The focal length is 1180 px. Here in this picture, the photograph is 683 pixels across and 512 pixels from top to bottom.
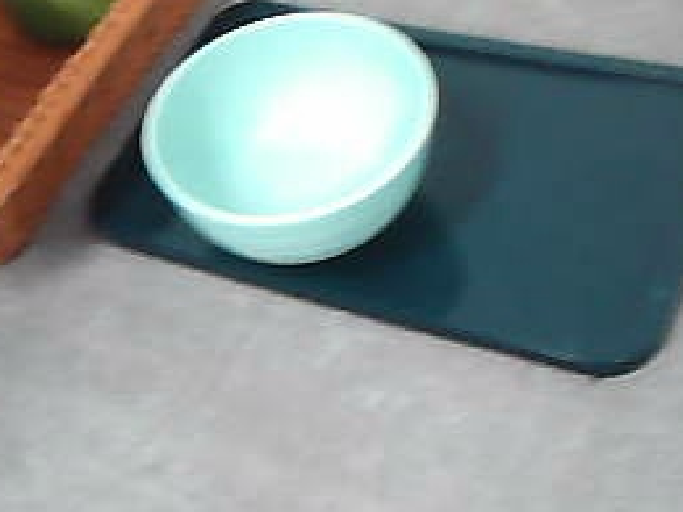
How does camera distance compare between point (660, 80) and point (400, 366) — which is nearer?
point (400, 366)

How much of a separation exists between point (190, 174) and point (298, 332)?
0.262 ft

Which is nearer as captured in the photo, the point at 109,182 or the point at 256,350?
the point at 256,350

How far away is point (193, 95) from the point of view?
20.30 inches

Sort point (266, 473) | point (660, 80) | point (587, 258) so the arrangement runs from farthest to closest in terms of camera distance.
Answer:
point (660, 80) → point (587, 258) → point (266, 473)

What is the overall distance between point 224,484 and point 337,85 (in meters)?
0.187

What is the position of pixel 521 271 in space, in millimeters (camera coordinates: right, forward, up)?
(73, 492, -7)

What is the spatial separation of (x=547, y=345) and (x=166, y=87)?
0.628 ft

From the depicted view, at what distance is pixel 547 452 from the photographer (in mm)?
441

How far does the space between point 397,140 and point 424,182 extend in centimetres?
3.0

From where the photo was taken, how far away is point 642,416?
0.444 m

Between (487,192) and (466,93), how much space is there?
0.063m

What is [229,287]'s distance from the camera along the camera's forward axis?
0.518 metres

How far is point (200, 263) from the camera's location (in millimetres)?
526

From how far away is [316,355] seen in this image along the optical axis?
19.19 inches

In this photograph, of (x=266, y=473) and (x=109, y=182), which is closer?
(x=266, y=473)

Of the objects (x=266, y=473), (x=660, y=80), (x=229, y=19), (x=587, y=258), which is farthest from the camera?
(x=229, y=19)

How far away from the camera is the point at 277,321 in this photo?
0.502 meters

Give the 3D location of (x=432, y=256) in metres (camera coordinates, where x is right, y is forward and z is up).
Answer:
(0.038, 0.506, 0.000)

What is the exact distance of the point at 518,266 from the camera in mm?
494

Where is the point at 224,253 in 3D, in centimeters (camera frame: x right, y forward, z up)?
(-5.2, 52.7, 0.1)

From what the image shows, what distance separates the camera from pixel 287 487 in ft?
1.475

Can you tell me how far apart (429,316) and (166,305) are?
11.7 cm
